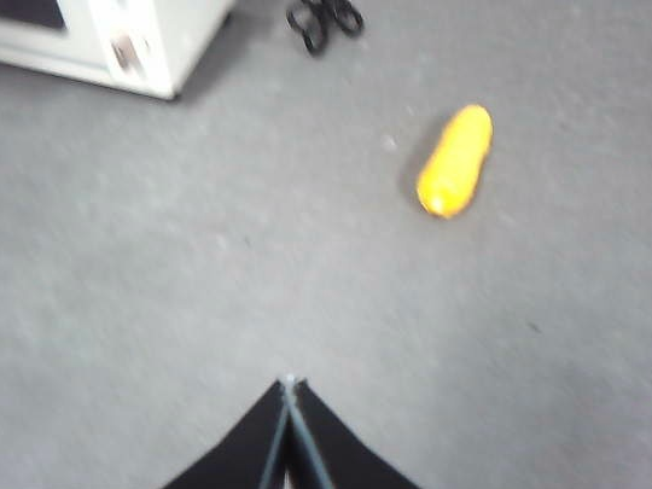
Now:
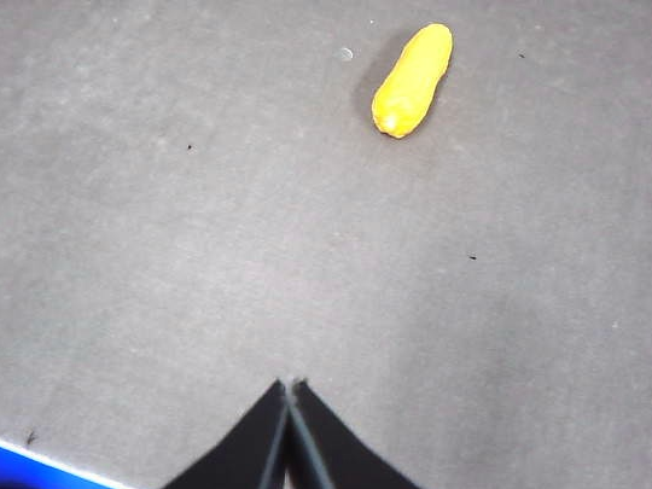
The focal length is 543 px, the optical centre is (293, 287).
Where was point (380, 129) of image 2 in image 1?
[428, 210]
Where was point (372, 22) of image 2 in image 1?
[410, 112]
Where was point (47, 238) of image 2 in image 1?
[123, 337]
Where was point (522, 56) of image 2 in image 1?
[562, 127]
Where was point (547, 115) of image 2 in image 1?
[595, 180]
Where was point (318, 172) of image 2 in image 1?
[369, 255]
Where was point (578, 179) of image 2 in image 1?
[637, 241]
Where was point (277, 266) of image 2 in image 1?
[336, 349]
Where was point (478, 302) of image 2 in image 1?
[546, 374]
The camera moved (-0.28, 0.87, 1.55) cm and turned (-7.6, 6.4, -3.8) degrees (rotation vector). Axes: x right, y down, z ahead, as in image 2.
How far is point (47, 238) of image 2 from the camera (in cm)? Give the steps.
In image 1: (123, 337)
Lens distortion: small
Corrected for the turn = (123, 337) rotated by (7.6, -6.4, 3.8) degrees = (53, 251)
Parallax in y = 251 - 238 = 13 px
Pixels from centre = 251 - 287 = -36 px
Depth = (focal length * move down - pixels from centre * move ahead) / parallax = (543 * 0.87 - (-36) * 1.55) / 13 = (472.41 - (-55.8)) / 13 = 528.21 / 13 = 40.6 cm
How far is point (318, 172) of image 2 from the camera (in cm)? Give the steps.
In image 1: (369, 255)
Lens distortion: small
Corrected for the turn = (369, 255) rotated by (7.6, -6.4, 3.8) degrees = (313, 186)
Parallax in y = 186 - 172 = 14 px
Pixels from centre = 186 - 287 = -101 px
Depth = (focal length * move down - pixels from centre * move ahead) / parallax = (543 * 0.87 - (-101) * 1.55) / 14 = (472.41 - (-156.55)) / 14 = 628.96 / 14 = 44.9 cm
